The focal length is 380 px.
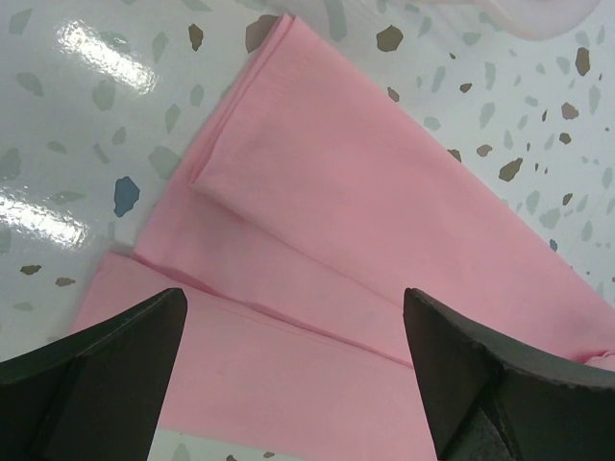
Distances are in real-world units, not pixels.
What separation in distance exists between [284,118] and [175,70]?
63mm

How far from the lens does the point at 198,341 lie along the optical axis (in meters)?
0.233

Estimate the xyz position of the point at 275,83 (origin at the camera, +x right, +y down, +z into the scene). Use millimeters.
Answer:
(-22, -86, 213)

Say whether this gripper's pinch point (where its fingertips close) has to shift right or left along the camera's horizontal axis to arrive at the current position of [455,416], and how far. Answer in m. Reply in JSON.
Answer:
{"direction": "right", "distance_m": 0.045}

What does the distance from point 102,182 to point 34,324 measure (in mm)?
85

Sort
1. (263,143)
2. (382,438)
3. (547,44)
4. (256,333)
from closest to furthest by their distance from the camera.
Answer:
(263,143) < (256,333) < (547,44) < (382,438)

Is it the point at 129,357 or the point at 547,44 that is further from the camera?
the point at 547,44

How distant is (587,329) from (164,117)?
42.6cm

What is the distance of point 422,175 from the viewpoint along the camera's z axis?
0.262m

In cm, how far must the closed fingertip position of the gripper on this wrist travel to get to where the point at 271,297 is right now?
9.8

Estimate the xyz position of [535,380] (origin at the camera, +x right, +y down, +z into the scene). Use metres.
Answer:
(0.037, 0.025, 0.062)

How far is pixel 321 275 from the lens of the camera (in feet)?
0.827

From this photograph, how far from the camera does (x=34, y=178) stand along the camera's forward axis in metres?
0.183

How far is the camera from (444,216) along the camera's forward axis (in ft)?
0.907

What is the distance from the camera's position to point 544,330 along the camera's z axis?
0.348 metres

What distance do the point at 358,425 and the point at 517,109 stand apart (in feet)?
0.892

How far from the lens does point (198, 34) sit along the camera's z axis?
7.64 inches

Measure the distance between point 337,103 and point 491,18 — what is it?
0.418 feet

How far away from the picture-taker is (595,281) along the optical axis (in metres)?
0.359

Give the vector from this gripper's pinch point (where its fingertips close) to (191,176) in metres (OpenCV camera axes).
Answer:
(-0.060, -0.056, 0.061)

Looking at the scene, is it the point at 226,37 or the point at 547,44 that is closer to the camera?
the point at 226,37

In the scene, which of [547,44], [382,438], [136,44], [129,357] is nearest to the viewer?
[129,357]

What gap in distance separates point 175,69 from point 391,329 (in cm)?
22.5

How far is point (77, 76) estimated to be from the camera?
0.180m

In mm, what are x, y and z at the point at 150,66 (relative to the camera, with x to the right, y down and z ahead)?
(-84, -85, 190)

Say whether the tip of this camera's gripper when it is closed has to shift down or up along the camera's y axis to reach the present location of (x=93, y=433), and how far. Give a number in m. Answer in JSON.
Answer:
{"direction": "down", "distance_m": 0.021}

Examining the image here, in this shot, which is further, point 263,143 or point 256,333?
point 256,333
